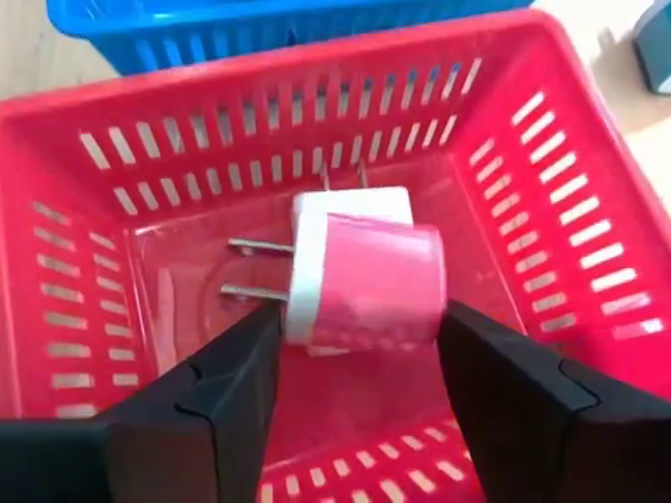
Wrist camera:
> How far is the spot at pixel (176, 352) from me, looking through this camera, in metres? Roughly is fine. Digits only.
0.14
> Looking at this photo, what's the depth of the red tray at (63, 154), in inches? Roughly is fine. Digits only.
5
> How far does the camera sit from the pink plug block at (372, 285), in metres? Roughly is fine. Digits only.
0.11
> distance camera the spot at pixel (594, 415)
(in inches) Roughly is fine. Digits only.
2
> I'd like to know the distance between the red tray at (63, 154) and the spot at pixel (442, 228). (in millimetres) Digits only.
123
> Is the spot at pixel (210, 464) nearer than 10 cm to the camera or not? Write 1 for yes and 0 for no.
1
